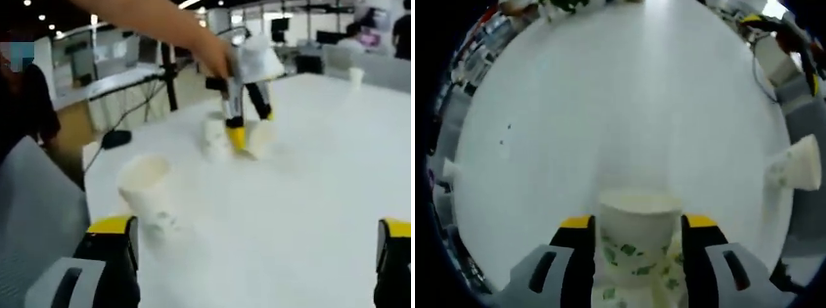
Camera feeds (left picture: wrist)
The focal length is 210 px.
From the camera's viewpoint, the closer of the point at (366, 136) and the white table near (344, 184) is the white table near (344, 184).
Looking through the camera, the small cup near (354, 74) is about 80.0 centimetres away.
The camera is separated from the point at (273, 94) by 85.3 centimetres.
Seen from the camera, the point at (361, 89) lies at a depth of 78.9 centimetres.
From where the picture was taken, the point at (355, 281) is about 17.0 centimetres away.
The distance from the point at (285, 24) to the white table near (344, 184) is 522.0 centimetres.
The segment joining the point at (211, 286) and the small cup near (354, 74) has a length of 110.6 centimetres.
